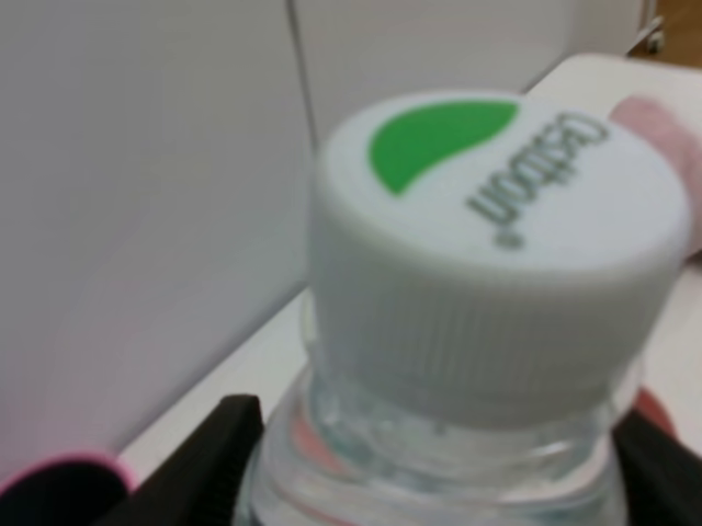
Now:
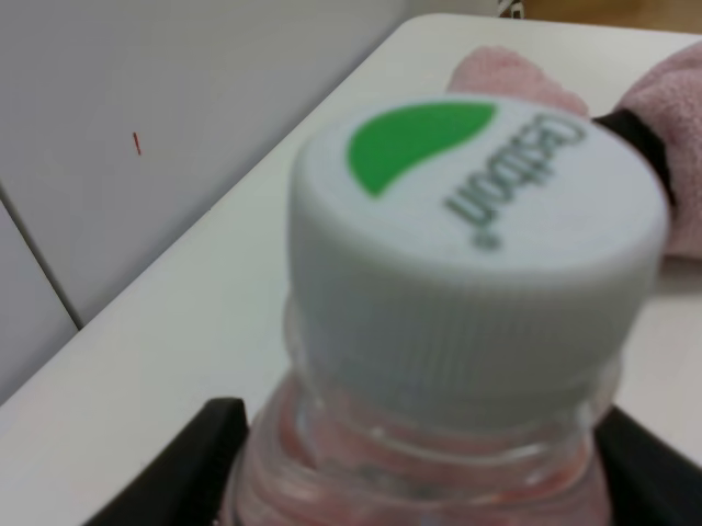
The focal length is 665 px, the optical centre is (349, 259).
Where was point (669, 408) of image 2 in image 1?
[677, 346]
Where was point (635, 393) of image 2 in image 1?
[657, 336]
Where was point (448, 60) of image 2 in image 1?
[552, 99]
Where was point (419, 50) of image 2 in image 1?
[530, 89]
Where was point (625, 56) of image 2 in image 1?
[696, 107]
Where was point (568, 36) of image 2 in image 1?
[653, 86]
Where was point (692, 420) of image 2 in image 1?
[691, 354]
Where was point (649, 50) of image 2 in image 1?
out of view
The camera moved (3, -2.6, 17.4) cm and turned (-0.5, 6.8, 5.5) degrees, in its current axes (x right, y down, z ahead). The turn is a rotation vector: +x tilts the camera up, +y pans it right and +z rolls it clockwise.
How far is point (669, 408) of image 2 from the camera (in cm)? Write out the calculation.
Match in image 1: (677, 346)
Lens distortion: small
Corrected for the turn = (677, 346) rotated by (0.5, -6.8, -5.5) degrees = (590, 309)
Parallax in y = 309 - 408 = -99 px
Pixels from centre = 309 - 259 = 50 px
Depth = (focal length * move down - pixels from centre * move ahead) / parallax = (665 * (-2.6) - 50 * 17.4) / (-99) = (-1729 - 870) / (-99) = -2599 / (-99) = 26.3 cm
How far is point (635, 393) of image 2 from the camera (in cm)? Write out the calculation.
Match in image 1: (657, 336)
Lens distortion: small
Corrected for the turn = (657, 336) rotated by (0.5, -6.8, -5.5) degrees = (571, 302)
Parallax in y = 302 - 393 = -91 px
Pixels from centre = 302 - 259 = 43 px
Depth = (focal length * move down - pixels from centre * move ahead) / parallax = (665 * (-2.6) - 43 * 17.4) / (-91) = (-1729 - 748.2) / (-91) = -2477.2 / (-91) = 27.2 cm
